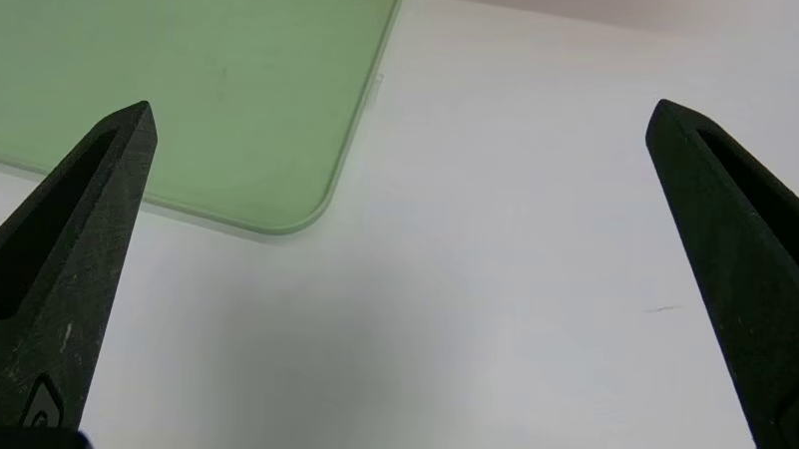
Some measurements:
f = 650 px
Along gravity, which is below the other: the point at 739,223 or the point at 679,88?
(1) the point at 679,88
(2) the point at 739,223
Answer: (1) the point at 679,88
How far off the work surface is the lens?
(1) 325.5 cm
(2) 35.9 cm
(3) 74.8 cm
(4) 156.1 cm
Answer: (2) 35.9 cm
